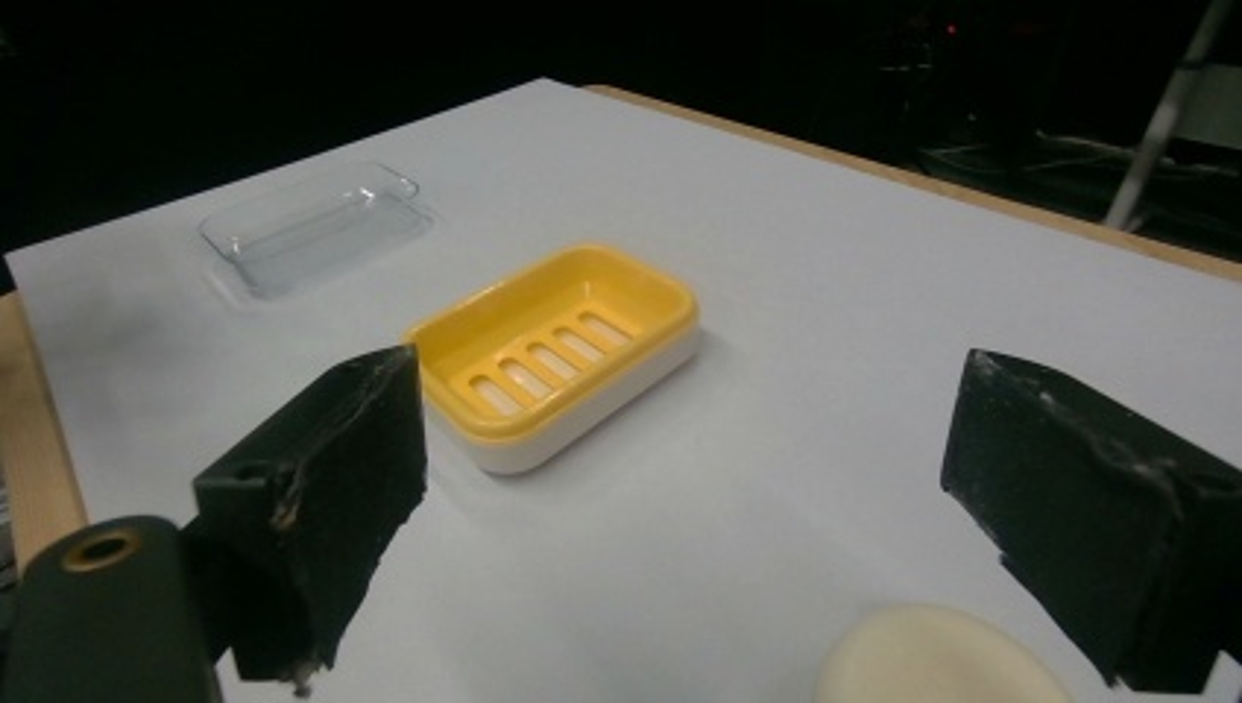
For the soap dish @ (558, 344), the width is 13cm.
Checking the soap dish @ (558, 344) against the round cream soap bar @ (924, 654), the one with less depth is the round cream soap bar.
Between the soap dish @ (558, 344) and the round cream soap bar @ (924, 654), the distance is 21cm.
